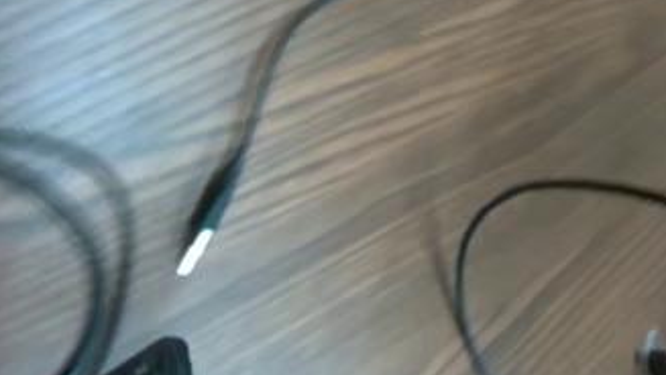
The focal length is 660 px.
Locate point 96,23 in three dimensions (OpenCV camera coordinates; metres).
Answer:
(-0.095, -0.067, 0.279)

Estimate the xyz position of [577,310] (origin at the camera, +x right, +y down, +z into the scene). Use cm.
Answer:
(15.5, 7.8, 40.7)

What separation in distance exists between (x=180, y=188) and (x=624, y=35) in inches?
11.86

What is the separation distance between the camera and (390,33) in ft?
1.108

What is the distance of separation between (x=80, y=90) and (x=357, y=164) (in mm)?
129

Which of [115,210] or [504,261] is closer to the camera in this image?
[115,210]

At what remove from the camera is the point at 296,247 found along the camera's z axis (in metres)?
0.323

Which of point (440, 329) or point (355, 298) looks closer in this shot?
point (355, 298)

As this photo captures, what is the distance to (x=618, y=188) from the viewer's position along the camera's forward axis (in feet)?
1.377

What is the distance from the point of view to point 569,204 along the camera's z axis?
40.0cm

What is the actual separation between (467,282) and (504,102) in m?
0.105

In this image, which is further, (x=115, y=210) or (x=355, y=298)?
(x=355, y=298)

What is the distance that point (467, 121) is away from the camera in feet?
1.190

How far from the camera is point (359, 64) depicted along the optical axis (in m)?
0.331

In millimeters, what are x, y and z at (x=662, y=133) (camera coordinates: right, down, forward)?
(232, -37, 437)

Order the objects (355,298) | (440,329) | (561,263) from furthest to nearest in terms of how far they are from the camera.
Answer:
(561,263) > (440,329) > (355,298)

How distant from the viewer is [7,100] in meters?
0.268

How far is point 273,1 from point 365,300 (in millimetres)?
154

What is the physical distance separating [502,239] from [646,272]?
135 millimetres

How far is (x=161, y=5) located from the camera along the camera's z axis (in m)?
0.289

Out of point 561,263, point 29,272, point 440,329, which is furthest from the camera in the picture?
point 561,263

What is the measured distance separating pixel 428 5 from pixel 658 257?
0.815 ft

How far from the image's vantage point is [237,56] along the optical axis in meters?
0.304
